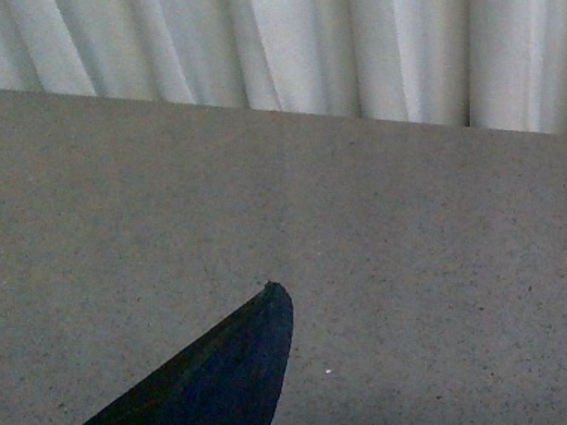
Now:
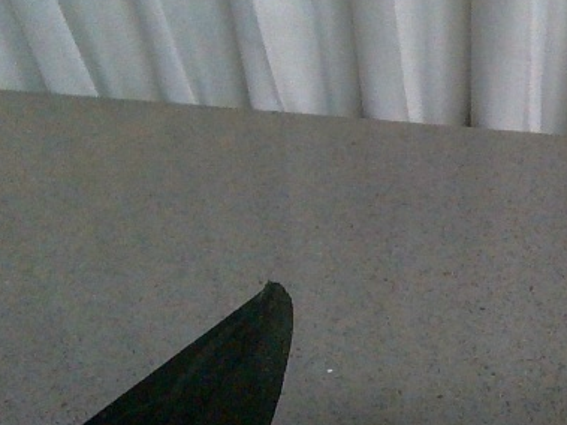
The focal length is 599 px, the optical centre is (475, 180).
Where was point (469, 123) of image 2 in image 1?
[467, 123]
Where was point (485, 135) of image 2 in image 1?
[484, 135]
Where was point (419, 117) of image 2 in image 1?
[418, 116]
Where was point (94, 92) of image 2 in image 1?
[92, 91]
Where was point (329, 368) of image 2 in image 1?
[328, 369]
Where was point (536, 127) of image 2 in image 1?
[535, 127]
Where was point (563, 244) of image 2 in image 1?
[562, 244]
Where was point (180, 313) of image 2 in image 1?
[178, 313]
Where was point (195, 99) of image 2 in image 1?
[193, 98]
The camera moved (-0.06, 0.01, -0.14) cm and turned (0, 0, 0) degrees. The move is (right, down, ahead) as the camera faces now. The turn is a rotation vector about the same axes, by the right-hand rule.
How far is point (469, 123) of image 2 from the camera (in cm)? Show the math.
Same point in image 1: (467, 123)
Lens distortion: small
Without the rotation = (467, 123) rotated by (0, 0, 0) degrees = (467, 123)
Disparity in x = 467 − 469 = -2 px, too small to triangulate
Depth ≈ 72.8 cm
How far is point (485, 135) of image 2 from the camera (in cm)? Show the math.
Same point in image 1: (484, 135)
Lens distortion: small
Without the rotation = (484, 135) rotated by (0, 0, 0) degrees = (484, 135)
Disparity in x = 484 − 485 = -1 px, too small to triangulate
Depth ≈ 69.6 cm
